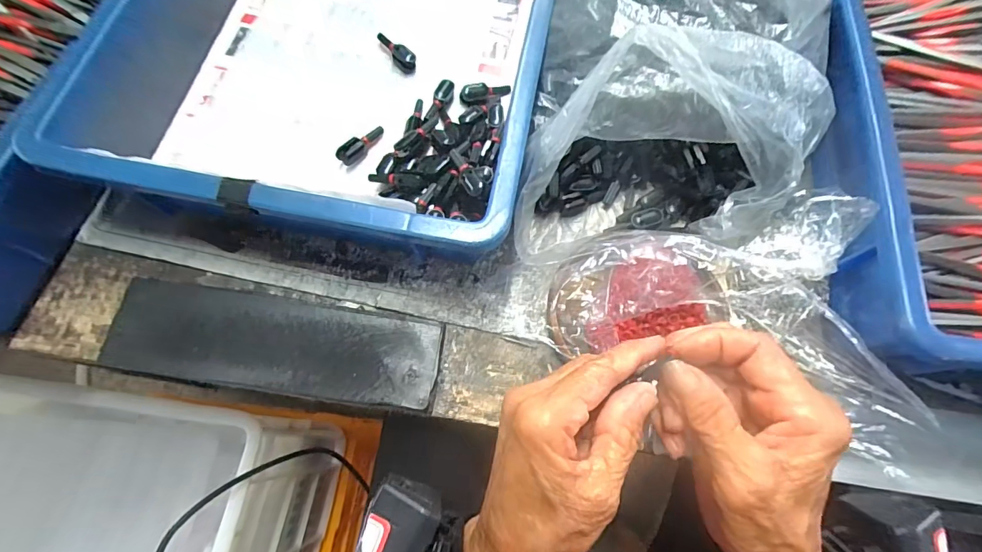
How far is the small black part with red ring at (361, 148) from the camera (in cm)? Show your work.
Endpoints: (339, 160), (382, 127)
Real size ≈ 4.1 cm
Size in the image = √((382 - 339)² + (160 - 127)²) = 54 px
Focal length ≈ 440 px
Depth = focal length × real size / size in the image = 440 × 4.1 / 54 = 33.4 cm
